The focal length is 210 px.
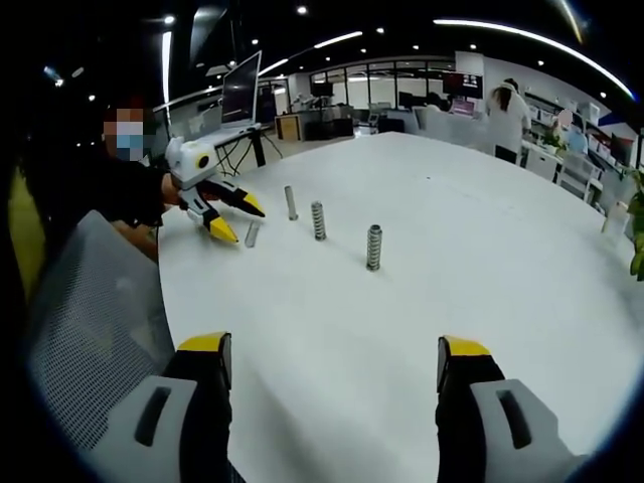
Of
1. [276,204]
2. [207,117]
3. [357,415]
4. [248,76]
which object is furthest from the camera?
[207,117]

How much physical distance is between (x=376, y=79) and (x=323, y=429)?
6623 millimetres

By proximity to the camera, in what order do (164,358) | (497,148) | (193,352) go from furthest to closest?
(497,148) → (164,358) → (193,352)

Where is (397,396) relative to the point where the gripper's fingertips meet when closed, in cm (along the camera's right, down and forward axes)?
(5.1, 6.1, 1.0)

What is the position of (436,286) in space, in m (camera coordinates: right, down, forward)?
(0.123, 0.046, 0.223)

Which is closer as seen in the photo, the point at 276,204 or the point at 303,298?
the point at 303,298

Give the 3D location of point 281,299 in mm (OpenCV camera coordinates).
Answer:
(-55, 60, 231)

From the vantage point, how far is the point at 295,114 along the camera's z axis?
4262 mm

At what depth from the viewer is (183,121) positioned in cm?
415.3

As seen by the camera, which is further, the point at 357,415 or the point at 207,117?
the point at 207,117

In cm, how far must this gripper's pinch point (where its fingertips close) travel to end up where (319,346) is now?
6.7

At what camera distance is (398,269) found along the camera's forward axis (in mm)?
250

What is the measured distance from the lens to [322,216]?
0.954 ft

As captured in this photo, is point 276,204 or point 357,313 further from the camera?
point 276,204

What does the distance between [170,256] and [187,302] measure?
0.15 meters

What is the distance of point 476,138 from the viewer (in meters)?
0.90

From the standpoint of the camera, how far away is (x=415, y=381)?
14.4 centimetres

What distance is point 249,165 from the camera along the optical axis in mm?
3243

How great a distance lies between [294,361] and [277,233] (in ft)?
0.69

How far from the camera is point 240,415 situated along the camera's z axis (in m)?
0.13

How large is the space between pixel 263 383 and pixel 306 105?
571.7 centimetres

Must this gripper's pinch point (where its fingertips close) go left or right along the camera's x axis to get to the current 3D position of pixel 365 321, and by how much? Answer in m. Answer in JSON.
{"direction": "right", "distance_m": 0.031}

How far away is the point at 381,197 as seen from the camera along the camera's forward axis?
401 millimetres

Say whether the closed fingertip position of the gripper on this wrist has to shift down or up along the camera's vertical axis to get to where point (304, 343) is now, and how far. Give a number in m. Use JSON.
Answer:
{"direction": "down", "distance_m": 0.030}

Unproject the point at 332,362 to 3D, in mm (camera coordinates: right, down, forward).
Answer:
(2, 103, 168)

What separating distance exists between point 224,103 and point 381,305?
879mm

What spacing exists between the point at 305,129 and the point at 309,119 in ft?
0.91
